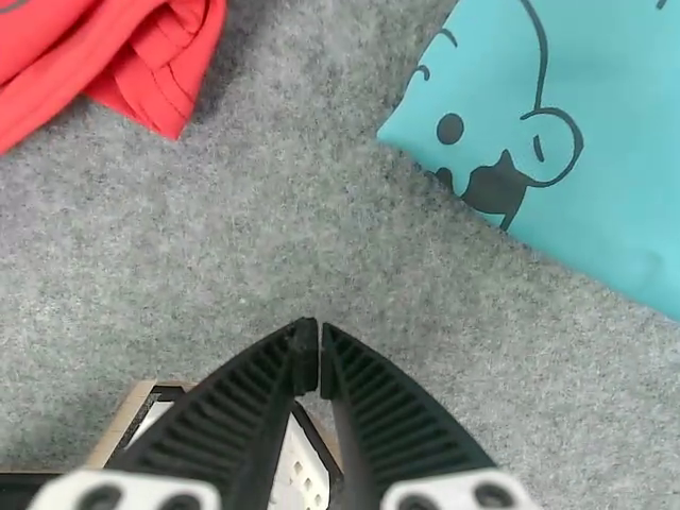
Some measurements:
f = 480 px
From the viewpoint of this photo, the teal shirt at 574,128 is 6.7 inches away.
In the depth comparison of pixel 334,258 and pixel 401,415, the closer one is pixel 401,415.
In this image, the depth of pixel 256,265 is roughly 8.7 inches.
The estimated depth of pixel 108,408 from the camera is 9.3 inches.
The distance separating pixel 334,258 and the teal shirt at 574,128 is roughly 4.4 inches.
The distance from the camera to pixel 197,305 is 8.8 inches.
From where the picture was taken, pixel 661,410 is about 10.3 inches away.
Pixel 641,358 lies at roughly 9.9 inches from the camera.
